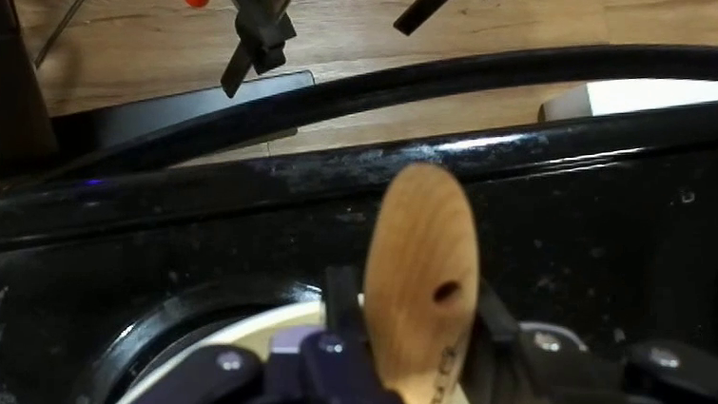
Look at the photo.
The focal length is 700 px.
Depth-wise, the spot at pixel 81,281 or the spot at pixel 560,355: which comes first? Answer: spot at pixel 560,355
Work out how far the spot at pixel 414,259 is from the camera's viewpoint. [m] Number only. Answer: 0.144
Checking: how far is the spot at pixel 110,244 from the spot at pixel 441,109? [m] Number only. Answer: 1.103
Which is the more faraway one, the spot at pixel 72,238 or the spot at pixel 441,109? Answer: spot at pixel 441,109
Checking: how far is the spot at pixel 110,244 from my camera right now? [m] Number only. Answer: 0.312
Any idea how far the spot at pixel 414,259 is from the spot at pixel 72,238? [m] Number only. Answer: 0.215
